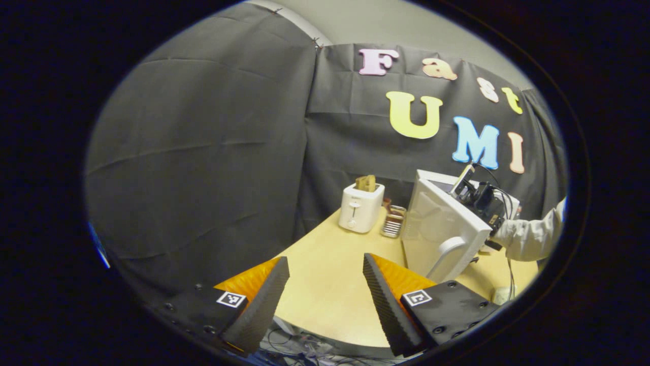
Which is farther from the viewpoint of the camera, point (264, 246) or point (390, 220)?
point (264, 246)

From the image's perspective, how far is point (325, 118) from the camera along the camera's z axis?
0.954 meters

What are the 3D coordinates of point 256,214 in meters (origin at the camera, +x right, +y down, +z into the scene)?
(-0.356, 0.160, 0.759)

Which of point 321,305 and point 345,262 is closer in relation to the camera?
point 321,305

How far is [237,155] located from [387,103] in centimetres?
89.7

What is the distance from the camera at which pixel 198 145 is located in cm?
44.6

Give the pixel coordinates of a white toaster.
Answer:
(359,206)

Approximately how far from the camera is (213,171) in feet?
1.737

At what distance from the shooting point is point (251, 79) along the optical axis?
541 millimetres

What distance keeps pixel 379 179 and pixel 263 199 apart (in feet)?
2.233

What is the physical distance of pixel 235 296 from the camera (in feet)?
0.204

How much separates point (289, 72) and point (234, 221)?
975 millimetres

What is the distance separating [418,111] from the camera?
777mm

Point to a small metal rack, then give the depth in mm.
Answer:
(393,224), 588 mm

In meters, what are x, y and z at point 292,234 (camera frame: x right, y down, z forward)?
(-0.230, 0.370, 1.053)

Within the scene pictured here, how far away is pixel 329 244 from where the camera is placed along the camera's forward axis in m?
0.532

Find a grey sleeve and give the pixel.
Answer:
(530, 237)

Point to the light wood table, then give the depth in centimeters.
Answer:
(330, 284), 35.0 centimeters

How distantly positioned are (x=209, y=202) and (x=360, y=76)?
1.195 metres

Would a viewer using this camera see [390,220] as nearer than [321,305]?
No

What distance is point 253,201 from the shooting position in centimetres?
73.3
